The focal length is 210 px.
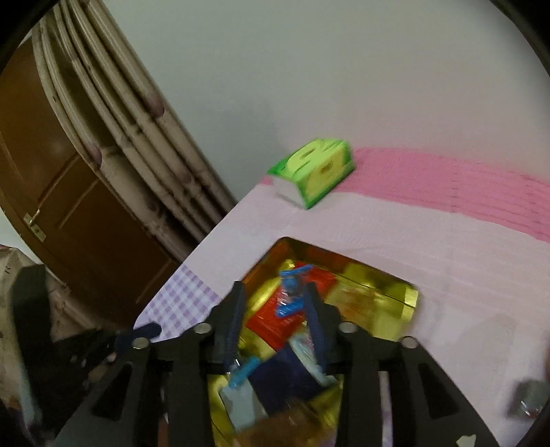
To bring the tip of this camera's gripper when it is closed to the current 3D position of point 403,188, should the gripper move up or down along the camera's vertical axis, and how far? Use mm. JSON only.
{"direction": "up", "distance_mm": 108}

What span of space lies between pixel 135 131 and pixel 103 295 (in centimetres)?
87.7

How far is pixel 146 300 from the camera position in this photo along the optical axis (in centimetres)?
105.0

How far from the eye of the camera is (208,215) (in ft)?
3.318

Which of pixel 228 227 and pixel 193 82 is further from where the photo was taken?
pixel 193 82

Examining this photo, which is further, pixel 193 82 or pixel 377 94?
pixel 193 82

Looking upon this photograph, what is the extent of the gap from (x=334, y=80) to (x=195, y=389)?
1.486 feet

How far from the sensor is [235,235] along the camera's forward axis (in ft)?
1.302

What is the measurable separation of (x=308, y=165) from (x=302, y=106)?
0.197m

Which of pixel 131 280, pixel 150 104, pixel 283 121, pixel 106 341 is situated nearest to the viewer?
pixel 106 341

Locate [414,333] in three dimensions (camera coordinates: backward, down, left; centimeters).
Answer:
(-15.6, 9.5, -13.5)

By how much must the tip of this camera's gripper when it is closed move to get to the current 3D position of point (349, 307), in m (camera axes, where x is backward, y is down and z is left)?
(-0.052, 0.032, -0.069)

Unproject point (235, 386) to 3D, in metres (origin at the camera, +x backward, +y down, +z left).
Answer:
(-0.173, 0.154, 0.039)

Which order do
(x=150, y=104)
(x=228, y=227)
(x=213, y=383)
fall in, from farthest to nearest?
(x=150, y=104) > (x=228, y=227) > (x=213, y=383)

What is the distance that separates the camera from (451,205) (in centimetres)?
21.9

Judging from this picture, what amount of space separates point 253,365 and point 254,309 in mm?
83

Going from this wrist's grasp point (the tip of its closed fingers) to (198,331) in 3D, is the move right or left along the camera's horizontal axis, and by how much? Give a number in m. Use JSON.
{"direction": "left", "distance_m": 0.029}

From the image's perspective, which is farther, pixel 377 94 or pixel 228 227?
pixel 228 227

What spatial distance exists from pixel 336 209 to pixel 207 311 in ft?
0.834

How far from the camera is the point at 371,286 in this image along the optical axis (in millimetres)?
198

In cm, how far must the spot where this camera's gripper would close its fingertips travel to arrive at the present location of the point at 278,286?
13.1

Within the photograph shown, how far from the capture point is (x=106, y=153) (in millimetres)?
625

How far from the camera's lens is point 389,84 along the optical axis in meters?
0.254

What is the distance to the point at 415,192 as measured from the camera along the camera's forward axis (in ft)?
0.873

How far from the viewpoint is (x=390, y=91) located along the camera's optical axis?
0.867 ft

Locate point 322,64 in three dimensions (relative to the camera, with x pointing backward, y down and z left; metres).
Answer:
(-0.298, -0.321, -0.092)

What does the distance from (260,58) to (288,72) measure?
78 mm
